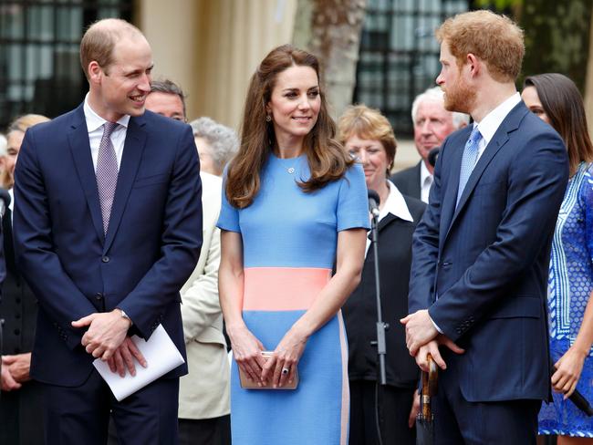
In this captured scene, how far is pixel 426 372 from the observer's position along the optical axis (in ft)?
34.2

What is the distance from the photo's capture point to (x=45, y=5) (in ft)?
97.5

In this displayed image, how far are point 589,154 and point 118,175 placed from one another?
2461mm

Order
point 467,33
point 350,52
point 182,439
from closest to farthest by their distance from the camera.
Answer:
point 467,33 < point 182,439 < point 350,52

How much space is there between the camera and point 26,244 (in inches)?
427

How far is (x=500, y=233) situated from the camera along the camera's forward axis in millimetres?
10148

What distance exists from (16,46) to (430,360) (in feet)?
65.2

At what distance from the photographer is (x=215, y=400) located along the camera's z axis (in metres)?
13.7

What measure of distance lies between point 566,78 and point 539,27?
60.9 feet

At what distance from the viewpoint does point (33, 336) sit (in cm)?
1436

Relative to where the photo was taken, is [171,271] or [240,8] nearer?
[171,271]

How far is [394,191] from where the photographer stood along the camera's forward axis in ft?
47.4

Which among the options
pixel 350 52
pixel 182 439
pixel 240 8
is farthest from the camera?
pixel 240 8

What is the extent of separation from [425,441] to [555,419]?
54.7 inches

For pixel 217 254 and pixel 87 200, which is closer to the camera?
pixel 87 200

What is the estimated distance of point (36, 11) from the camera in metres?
29.7

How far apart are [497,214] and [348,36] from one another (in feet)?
43.1

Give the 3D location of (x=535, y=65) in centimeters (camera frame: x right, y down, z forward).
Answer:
(289, -191, 3062)

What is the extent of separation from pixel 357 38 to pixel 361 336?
10351 millimetres

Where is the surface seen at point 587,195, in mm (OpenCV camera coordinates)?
(1366, -126, 11836)

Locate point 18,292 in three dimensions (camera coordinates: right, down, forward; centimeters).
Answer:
(-156, 39, 1422)

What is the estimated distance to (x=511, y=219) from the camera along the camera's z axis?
1013 cm

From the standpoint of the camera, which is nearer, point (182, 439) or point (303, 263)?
point (303, 263)
